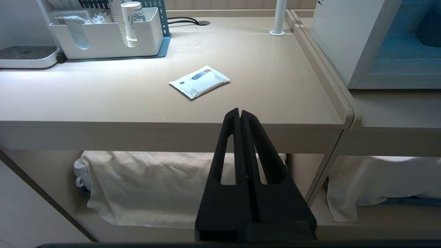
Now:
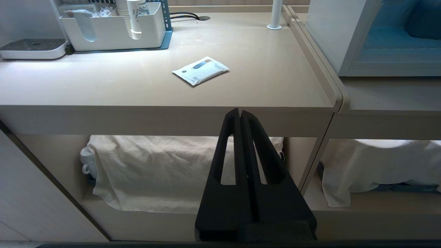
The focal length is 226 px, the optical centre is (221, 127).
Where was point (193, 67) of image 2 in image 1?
[192, 78]
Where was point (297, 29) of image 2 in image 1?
[301, 35]
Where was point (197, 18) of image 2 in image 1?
[197, 23]
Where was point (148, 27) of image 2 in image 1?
[144, 34]
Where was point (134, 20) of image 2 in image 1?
[129, 27]
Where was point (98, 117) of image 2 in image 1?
[89, 134]
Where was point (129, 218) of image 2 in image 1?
[125, 232]
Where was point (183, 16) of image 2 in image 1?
[182, 21]
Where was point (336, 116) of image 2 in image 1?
[345, 133]
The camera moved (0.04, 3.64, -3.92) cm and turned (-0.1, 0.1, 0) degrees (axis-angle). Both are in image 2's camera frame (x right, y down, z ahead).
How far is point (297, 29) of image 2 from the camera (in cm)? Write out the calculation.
In image 1: (301, 35)
Lens distortion: small
With the camera's turn undone = (301, 35) rotated by (0.1, -0.1, 0) degrees = (301, 35)
Parallax in y = 35 - 29 = 6 px, too small to triangulate
Depth by eye: about 77.0 cm
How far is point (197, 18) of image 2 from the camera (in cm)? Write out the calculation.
In image 1: (197, 23)
Lens distortion: small
With the camera's turn undone = (197, 23) rotated by (0.1, -0.1, 0) degrees = (197, 23)
Parallax in y = 23 - 18 = 5 px, too small to triangulate
Depth by eye: about 94.6 cm
